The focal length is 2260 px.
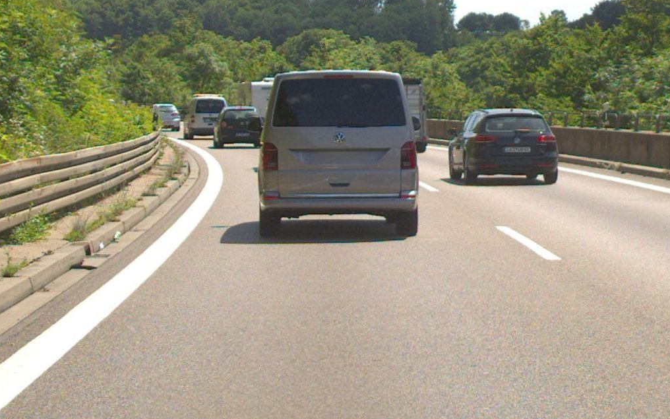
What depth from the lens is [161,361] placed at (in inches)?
539

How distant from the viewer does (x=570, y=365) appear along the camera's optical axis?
13.5 meters

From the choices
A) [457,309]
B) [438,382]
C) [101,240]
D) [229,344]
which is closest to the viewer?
[438,382]

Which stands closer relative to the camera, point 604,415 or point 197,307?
point 604,415

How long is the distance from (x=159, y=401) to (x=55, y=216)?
38.9 feet

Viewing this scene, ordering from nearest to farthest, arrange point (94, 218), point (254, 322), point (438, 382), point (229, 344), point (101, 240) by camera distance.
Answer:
point (438, 382), point (229, 344), point (254, 322), point (101, 240), point (94, 218)

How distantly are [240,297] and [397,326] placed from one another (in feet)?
9.07

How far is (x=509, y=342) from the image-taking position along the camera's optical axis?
48.3 feet

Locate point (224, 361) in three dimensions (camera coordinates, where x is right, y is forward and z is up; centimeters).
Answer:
(-66, 1363, -91)

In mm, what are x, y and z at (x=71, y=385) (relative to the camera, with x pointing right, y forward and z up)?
(-1456, 12573, -966)

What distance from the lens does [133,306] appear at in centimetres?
1735

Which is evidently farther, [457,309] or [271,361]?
[457,309]

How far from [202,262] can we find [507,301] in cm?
529

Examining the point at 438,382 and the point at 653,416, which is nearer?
the point at 653,416

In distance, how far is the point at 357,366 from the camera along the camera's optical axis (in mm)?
13386

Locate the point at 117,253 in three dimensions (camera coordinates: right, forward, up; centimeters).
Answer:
(-226, 2351, -46)

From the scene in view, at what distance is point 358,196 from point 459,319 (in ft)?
29.4

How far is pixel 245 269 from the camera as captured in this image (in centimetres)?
2129

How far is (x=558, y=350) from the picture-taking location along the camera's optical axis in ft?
46.5

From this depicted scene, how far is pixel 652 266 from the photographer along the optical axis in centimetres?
2151

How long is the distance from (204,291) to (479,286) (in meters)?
2.36

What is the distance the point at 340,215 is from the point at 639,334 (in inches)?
419

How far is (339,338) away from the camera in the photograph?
49.1 feet
